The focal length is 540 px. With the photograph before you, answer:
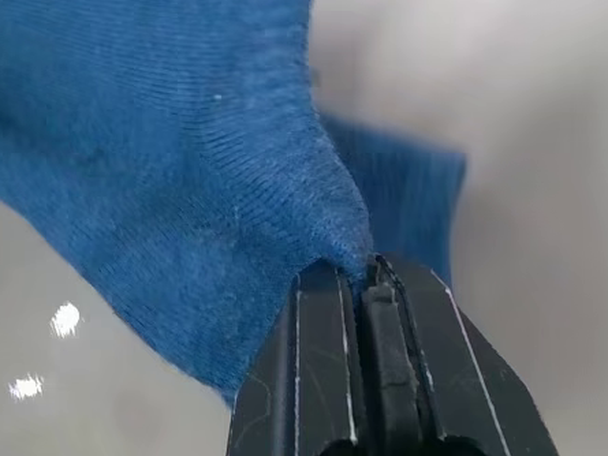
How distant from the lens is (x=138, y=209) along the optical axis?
12.7 cm

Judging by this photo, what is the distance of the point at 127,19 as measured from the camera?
5.03 inches

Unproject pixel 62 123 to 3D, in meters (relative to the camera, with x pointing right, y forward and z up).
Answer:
(-0.068, 0.150, 0.029)

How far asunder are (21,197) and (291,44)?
9.2cm

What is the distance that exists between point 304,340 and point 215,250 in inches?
1.94

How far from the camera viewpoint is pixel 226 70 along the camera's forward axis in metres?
0.112

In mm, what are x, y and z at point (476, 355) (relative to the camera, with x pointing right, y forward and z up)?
(21, 66, -16)

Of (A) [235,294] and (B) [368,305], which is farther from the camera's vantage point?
(A) [235,294]

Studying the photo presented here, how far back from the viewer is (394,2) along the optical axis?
0.178 metres

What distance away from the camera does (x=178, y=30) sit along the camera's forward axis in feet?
0.393

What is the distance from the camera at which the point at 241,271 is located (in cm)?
10.7

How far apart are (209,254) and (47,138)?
76mm

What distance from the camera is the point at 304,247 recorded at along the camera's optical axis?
9.4 centimetres

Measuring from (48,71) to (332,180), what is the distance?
100 mm

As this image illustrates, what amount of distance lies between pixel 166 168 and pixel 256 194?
33mm

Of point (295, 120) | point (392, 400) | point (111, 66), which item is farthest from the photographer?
point (111, 66)

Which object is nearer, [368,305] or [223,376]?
[368,305]

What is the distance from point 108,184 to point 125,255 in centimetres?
2.3

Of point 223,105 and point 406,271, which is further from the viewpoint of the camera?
point 223,105

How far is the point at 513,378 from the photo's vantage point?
0.064 m

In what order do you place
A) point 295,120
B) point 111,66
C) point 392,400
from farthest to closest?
point 111,66, point 295,120, point 392,400

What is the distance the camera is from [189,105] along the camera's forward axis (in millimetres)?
117

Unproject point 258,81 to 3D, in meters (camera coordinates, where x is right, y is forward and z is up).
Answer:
(-0.009, 0.107, 0.029)
